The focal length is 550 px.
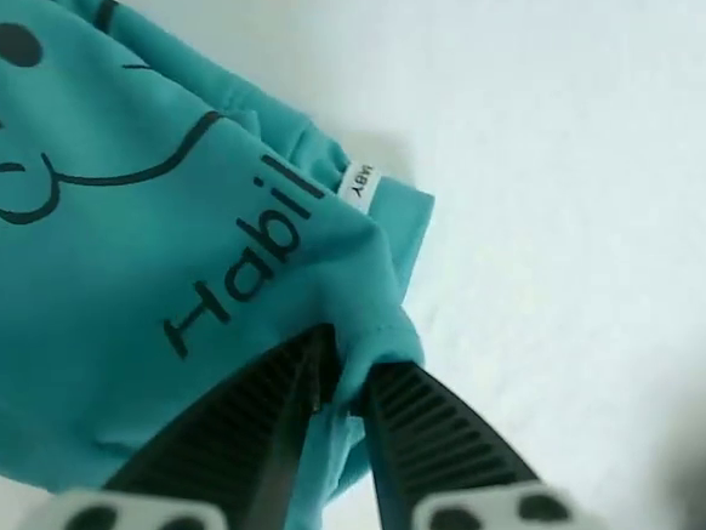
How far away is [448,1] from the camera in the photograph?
0.535ft

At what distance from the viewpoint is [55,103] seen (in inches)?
5.91

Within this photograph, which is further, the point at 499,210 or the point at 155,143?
the point at 499,210

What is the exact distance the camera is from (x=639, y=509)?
0.664 feet

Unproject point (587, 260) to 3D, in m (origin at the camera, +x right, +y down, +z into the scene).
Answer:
(0.078, -0.002, 0.181)

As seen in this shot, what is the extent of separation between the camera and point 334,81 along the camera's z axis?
169 millimetres

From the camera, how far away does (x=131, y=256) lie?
0.507 feet

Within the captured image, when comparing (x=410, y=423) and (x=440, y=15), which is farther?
(x=440, y=15)

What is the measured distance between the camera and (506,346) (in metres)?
0.19

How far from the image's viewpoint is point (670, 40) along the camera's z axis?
0.538 ft

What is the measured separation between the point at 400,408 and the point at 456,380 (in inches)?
3.70

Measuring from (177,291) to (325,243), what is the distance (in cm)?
4.5

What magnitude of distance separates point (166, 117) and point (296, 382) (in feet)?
0.28

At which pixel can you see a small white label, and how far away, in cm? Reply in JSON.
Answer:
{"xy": [360, 183], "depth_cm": 16.1}

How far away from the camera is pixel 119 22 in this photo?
6.15 inches

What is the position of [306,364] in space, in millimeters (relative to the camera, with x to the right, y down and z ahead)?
(-10, 21, 118)

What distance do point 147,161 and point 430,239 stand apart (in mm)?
89

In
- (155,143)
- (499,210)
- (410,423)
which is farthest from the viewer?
(499,210)
